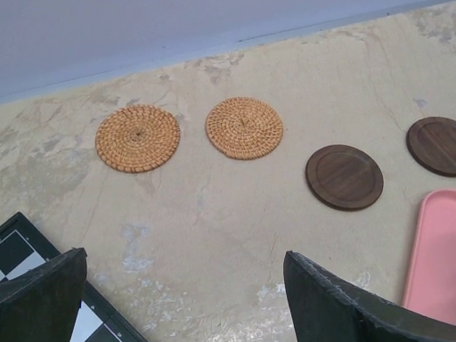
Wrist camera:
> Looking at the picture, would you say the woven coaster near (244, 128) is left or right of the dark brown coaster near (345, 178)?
Left.
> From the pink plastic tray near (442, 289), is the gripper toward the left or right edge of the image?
Left.
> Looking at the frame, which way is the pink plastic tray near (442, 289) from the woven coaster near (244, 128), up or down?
Down.
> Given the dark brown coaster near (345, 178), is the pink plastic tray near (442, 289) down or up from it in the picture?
Down.
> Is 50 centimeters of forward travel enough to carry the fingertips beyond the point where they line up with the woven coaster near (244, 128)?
Yes.
